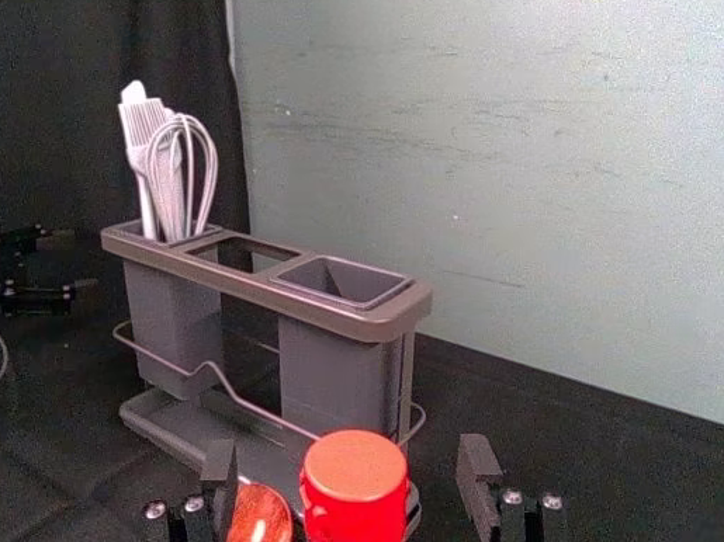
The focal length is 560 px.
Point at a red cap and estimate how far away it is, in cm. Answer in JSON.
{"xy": [354, 492], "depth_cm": 13.8}
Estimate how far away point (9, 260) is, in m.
0.460
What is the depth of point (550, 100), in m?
0.707
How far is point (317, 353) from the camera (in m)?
0.296
